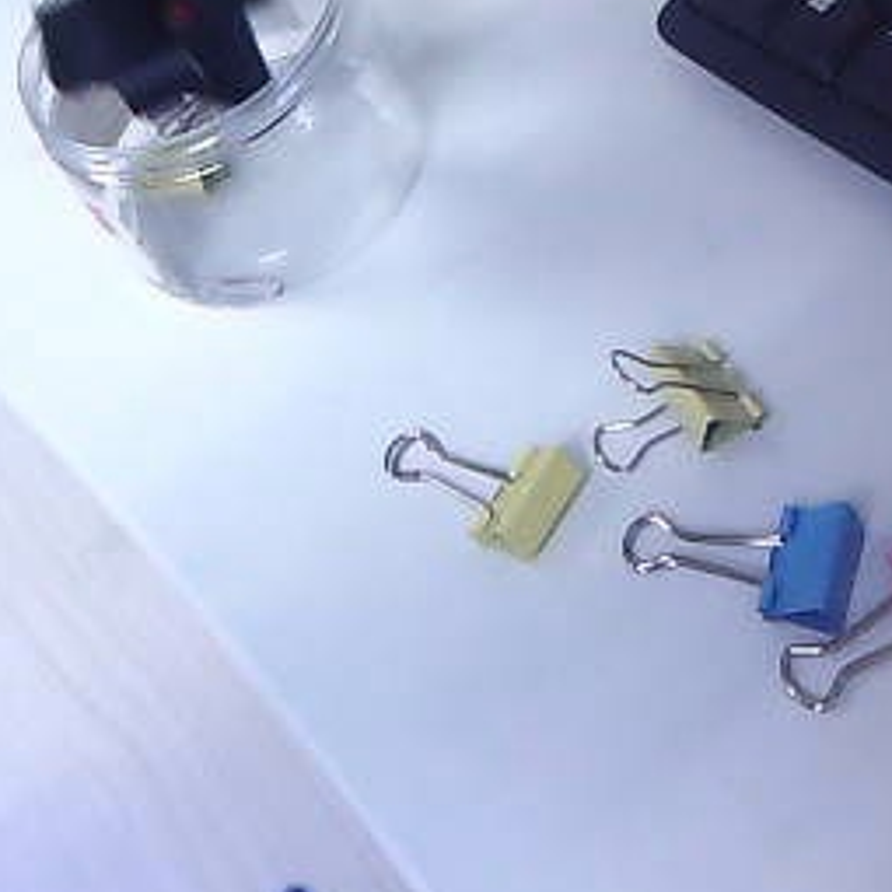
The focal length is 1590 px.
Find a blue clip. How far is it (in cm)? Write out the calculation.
Position in the image: (813, 547)
Opposite edges: (639, 519), (856, 573)
Apparent size = sqrt((856 - 639)**2 + (573 - 519)**2) = 224 px
Actual size ~ 4.8 cm
Distance from the camera = focal length * actual size / apparent size = 1590 * 4.8 / 224 = 34.1 cm
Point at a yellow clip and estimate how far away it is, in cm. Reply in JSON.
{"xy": [526, 508], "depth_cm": 37.1}
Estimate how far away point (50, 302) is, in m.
0.488
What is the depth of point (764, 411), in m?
0.368
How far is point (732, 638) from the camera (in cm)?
34.0
